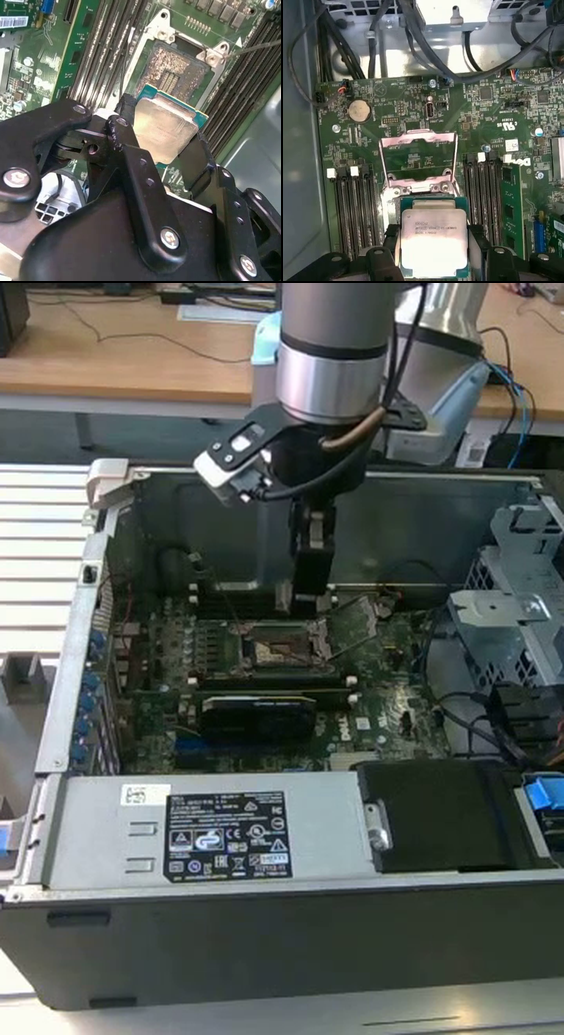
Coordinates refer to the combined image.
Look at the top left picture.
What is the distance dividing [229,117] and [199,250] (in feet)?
0.554

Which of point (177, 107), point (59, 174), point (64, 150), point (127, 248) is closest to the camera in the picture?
point (127, 248)

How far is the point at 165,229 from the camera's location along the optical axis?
63mm

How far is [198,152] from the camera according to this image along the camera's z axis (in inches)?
5.38

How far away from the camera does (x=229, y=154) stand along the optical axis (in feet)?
0.780

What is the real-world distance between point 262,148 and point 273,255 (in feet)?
0.402

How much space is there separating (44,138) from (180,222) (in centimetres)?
5.4

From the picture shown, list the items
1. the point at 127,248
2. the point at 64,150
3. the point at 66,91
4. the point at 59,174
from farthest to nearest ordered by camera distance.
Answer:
the point at 59,174, the point at 66,91, the point at 64,150, the point at 127,248

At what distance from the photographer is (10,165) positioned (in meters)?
0.063

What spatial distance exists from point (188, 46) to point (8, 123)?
15.9 cm

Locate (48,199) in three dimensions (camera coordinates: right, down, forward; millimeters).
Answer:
(-114, 73, 292)

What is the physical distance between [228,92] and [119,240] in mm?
184

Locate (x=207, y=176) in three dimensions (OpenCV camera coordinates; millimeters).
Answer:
(35, 19, 119)

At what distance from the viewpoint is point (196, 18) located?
7.17 inches

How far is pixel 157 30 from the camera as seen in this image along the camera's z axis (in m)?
0.185

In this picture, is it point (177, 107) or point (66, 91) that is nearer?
point (177, 107)

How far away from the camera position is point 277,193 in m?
0.162

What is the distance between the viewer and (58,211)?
29.8 cm

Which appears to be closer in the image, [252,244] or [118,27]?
[252,244]

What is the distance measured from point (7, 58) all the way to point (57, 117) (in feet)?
0.496

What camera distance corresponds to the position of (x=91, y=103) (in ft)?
0.721

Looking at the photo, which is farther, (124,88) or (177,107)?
(124,88)

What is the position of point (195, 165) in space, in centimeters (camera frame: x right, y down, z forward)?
(3.2, 1.5, 13.3)
